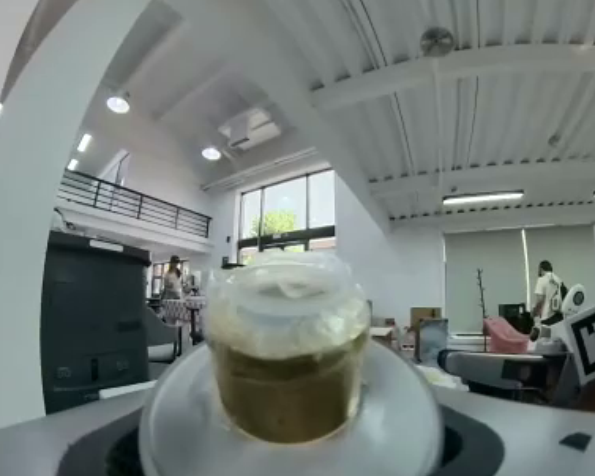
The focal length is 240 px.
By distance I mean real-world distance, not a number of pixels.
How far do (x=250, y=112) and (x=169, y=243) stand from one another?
4.43 meters

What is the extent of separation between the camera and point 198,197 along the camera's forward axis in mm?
7833

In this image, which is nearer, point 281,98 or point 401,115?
point 281,98

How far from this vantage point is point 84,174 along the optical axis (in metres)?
4.59

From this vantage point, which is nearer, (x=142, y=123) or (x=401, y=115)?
(x=401, y=115)

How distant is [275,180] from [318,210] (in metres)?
1.81

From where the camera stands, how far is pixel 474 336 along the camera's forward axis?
3859 millimetres

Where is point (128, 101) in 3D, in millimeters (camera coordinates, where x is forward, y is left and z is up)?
(4555, 3889, 3319)

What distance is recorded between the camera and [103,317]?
26.90 inches

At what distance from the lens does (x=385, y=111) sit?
2.15 m

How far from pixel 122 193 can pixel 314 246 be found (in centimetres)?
553.6

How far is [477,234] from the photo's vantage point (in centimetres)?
439.5

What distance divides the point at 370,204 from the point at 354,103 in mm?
2122

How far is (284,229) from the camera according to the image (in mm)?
6906

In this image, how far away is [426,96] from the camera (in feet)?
6.24

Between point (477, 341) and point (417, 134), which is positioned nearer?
point (417, 134)

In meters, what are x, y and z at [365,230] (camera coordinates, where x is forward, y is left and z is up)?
(5.502, -1.588, 0.182)
